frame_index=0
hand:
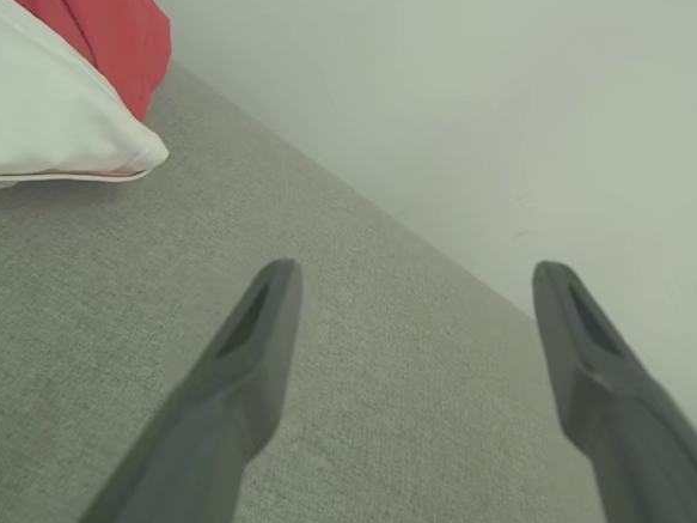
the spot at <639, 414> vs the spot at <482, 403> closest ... the spot at <639, 414>
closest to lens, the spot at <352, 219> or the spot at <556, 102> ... the spot at <352, 219>
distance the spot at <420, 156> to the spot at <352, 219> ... 0.227 m
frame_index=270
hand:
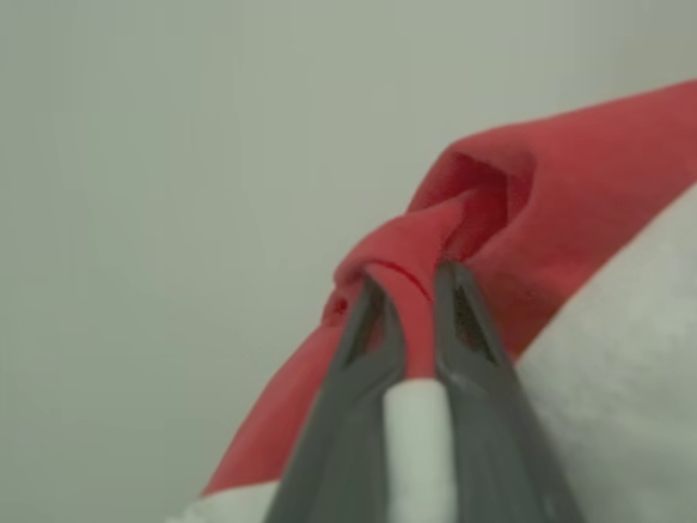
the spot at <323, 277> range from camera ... 0.481 m
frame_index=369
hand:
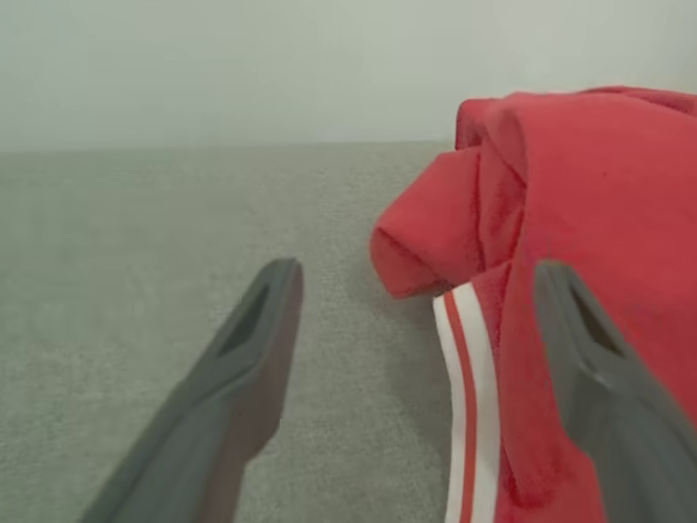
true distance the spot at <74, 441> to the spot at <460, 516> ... 0.118 m
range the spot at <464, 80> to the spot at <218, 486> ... 0.573 m
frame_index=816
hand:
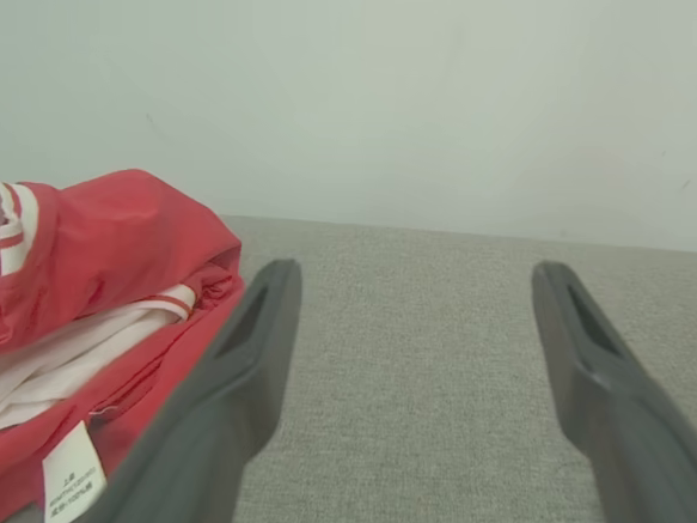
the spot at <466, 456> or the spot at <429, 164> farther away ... the spot at <429, 164>
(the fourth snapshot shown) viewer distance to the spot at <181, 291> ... 0.317 m
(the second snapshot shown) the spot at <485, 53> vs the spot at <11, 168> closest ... the spot at <11, 168>
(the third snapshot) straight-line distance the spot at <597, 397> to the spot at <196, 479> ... 0.054 m
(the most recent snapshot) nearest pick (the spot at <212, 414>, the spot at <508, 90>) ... the spot at <212, 414>
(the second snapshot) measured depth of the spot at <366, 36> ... 0.484 m
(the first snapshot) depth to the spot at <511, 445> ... 0.332 m
